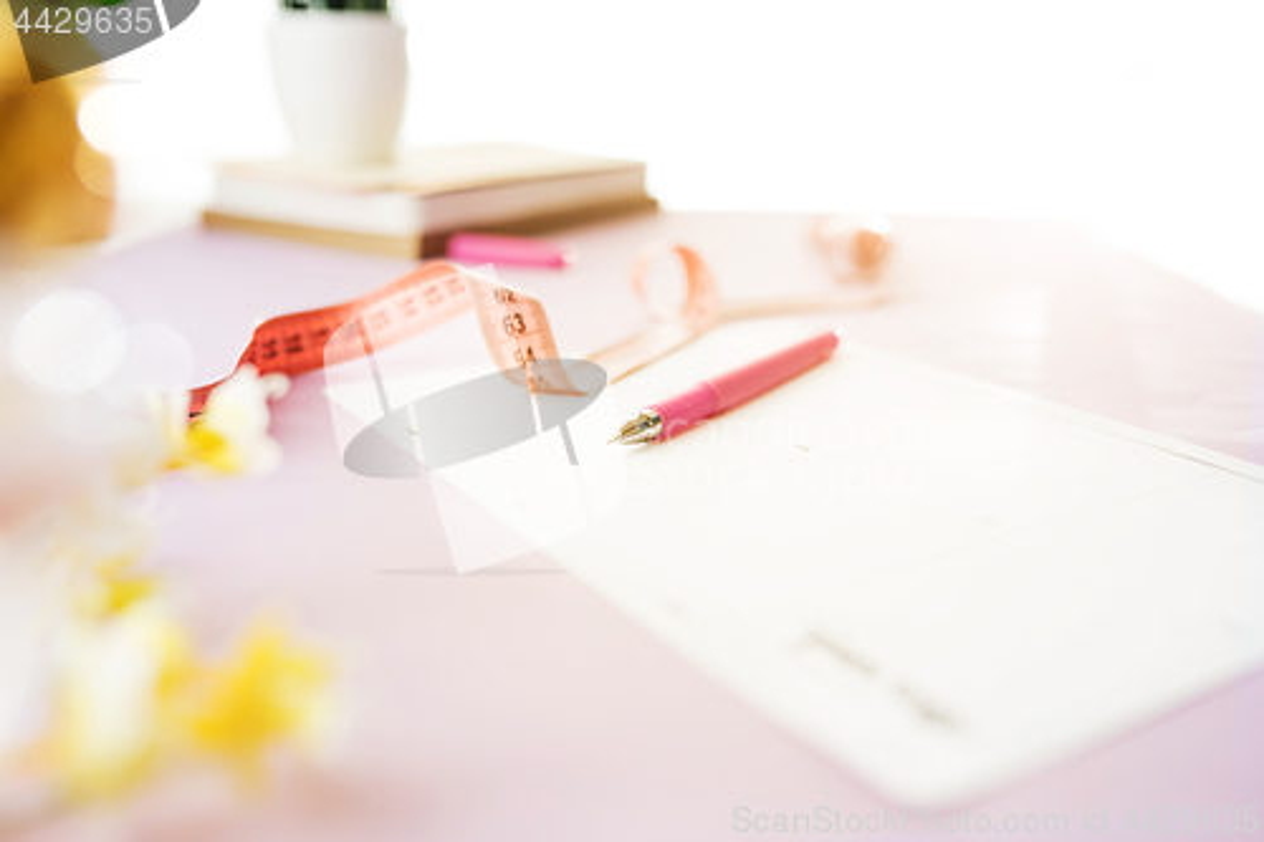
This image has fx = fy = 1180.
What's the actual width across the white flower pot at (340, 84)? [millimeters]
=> Just about 93 mm.
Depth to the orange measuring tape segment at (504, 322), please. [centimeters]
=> It's 59.5 cm away.
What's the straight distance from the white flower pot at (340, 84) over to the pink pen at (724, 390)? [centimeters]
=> Somewhere around 46.6 cm.
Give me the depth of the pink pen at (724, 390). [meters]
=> The depth is 0.530 m.
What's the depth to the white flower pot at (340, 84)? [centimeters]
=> It's roughly 84.9 cm from the lens.
